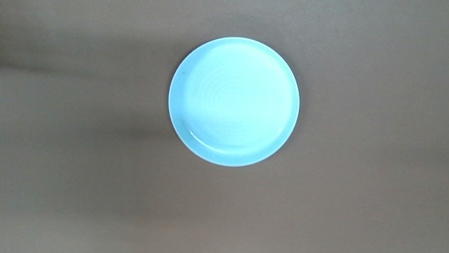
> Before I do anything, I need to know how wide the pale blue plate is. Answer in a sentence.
The estimated width of the pale blue plate is 18.7 centimetres.
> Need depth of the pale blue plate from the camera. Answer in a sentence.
The depth at the pale blue plate is 45.8 centimetres.
